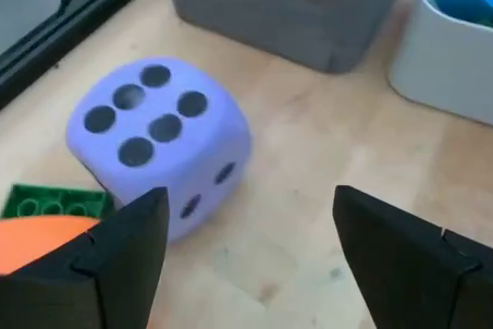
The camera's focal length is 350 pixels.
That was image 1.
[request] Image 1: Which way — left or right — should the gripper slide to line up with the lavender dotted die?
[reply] left
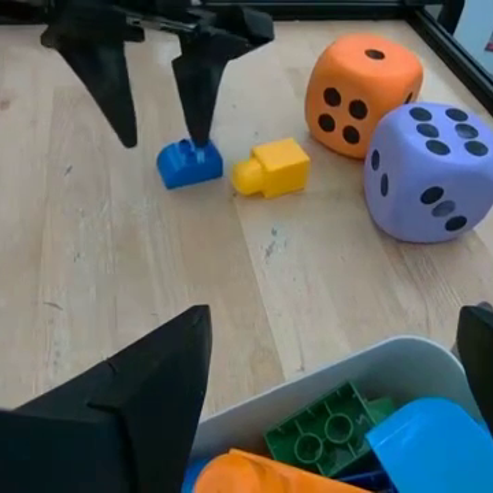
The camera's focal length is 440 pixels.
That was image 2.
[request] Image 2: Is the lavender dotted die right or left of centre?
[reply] right
